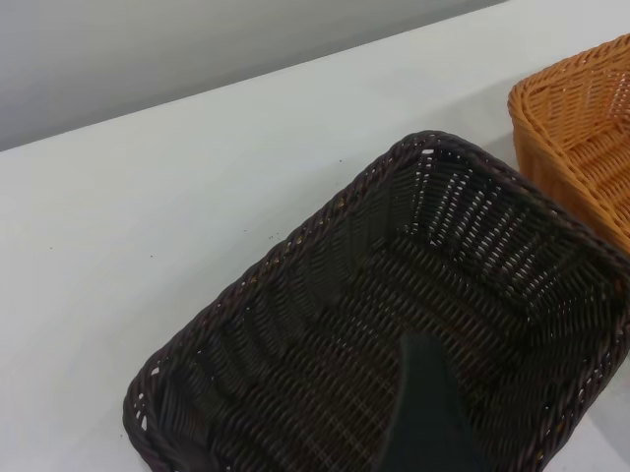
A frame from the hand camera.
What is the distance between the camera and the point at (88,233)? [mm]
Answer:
527mm.
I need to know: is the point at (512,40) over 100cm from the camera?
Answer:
No.
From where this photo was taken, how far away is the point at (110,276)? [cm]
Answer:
50.5cm.
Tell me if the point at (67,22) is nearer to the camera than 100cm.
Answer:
Yes.
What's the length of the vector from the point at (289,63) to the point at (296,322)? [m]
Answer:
0.425m.
